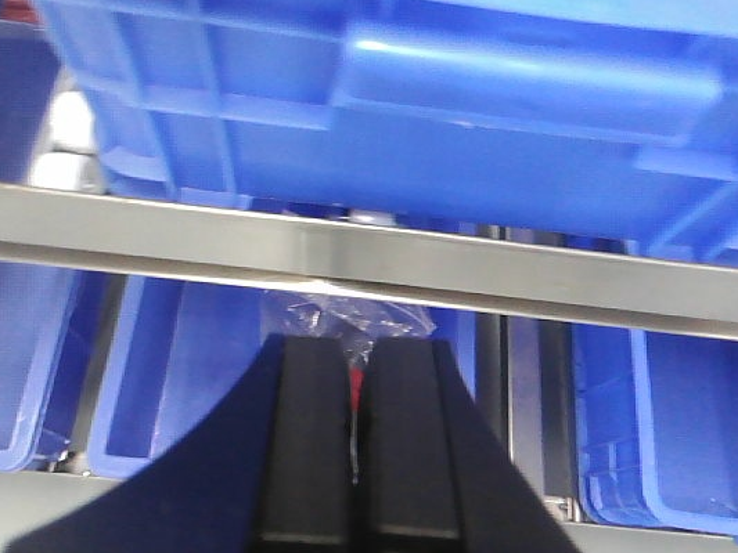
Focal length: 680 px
camera-to-point at (708, 25) distance - 189 millimeters
greater camera distance (the point at (349, 97), the point at (13, 112)) - The point at (13, 112)
farther from camera (the point at (261, 10) vs the point at (594, 291)) - The point at (594, 291)
